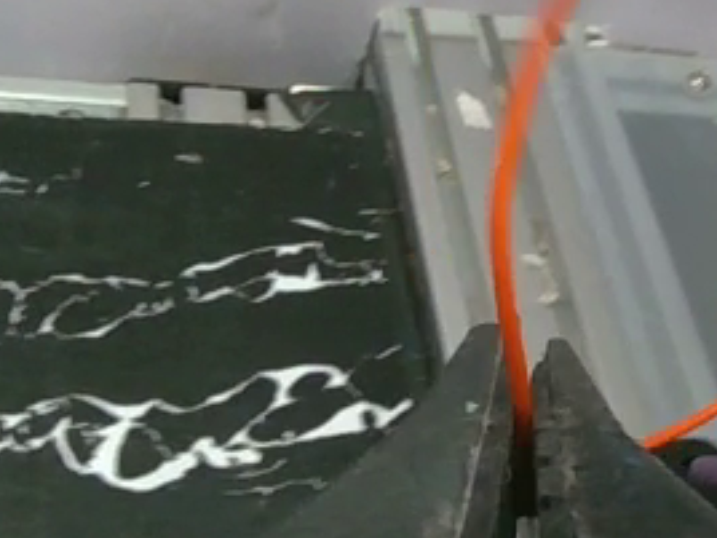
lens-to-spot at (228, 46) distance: 43.1 centimeters.
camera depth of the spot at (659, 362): 36.1 centimeters.
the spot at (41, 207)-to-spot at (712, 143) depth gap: 8.2 centimeters.
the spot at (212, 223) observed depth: 36.3 centimeters.
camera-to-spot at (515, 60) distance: 43.7 centimeters.
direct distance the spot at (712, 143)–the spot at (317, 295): 18.0 centimeters.
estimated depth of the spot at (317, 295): 35.3 centimeters.
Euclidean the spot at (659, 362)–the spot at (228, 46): 19.3 centimeters.
